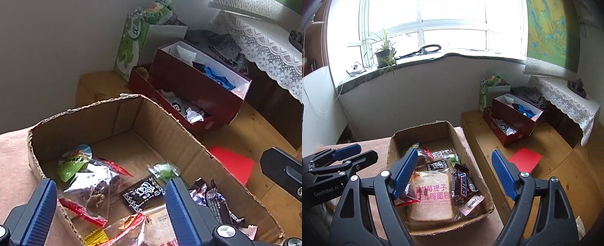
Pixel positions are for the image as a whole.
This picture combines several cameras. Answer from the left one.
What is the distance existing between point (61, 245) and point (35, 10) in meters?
0.614

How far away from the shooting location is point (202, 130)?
0.778 metres

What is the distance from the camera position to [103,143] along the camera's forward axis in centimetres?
32.3

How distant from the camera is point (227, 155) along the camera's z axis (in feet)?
2.364

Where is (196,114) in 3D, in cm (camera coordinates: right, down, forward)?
(14.1, -2.4, 75.1)

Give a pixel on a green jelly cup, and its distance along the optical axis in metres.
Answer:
[73,164], 0.254 metres

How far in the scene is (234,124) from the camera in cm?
93.0

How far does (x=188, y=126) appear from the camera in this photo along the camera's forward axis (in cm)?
70.4

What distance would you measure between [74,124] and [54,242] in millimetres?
132

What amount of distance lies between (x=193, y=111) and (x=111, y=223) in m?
0.561

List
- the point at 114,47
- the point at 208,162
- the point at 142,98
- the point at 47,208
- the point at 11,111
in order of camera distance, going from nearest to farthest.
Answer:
the point at 47,208 < the point at 208,162 < the point at 142,98 < the point at 11,111 < the point at 114,47

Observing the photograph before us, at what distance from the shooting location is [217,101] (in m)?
0.733

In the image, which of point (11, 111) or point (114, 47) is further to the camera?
point (114, 47)

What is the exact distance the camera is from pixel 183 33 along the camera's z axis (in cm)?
87.6

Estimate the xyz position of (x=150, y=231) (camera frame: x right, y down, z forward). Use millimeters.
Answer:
(2, 98, 210)

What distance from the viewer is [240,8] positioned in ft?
3.648

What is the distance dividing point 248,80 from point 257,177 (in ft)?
1.077

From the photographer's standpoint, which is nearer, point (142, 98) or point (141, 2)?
point (142, 98)
